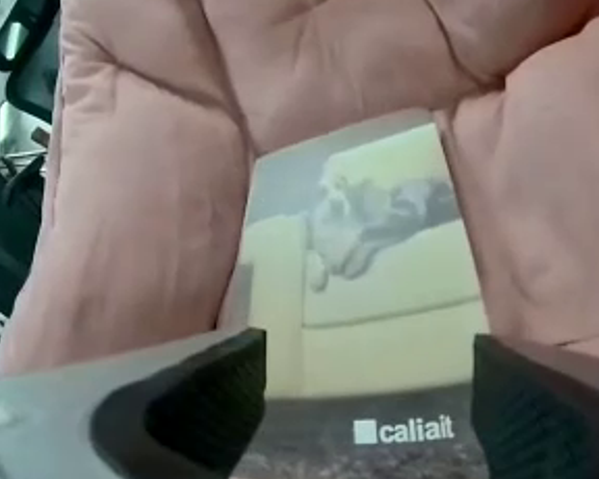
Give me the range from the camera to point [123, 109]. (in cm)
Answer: 29.4
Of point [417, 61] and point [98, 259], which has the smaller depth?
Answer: point [417, 61]
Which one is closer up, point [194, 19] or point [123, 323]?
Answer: point [123, 323]
